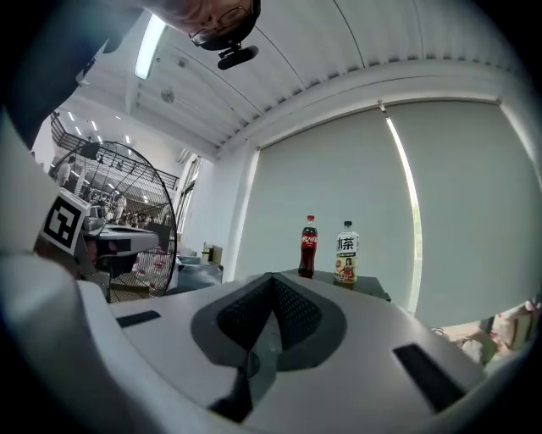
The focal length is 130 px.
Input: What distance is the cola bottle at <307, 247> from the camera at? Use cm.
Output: The camera is 49.6 centimetres from the cola bottle at <307, 247>.
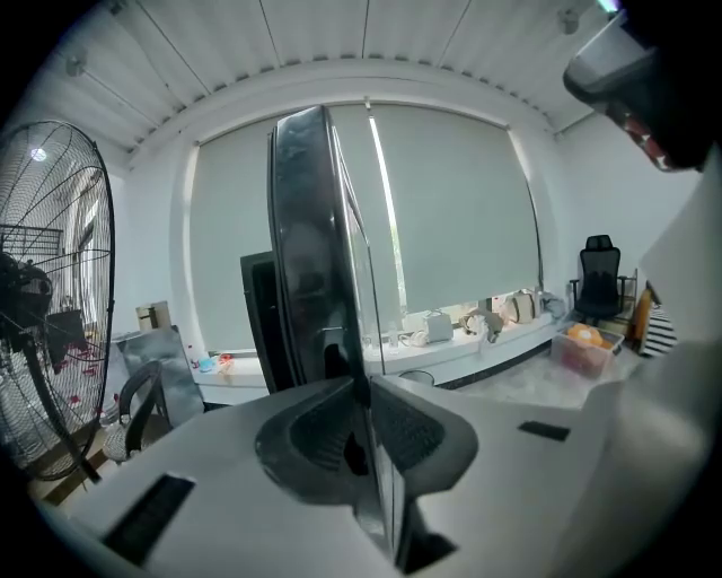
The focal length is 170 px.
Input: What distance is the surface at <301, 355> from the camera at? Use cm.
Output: The camera is 10.8 centimetres from the surface at <301, 355>.
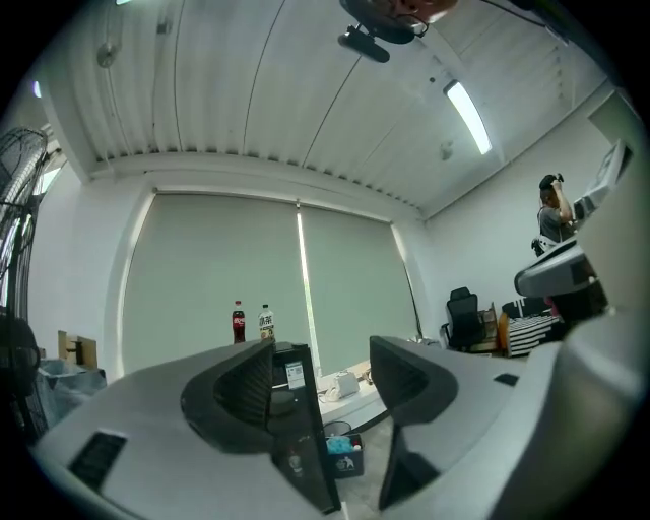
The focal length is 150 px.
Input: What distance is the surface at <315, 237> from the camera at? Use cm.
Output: The camera is 185.5 centimetres from the surface at <315, 237>.
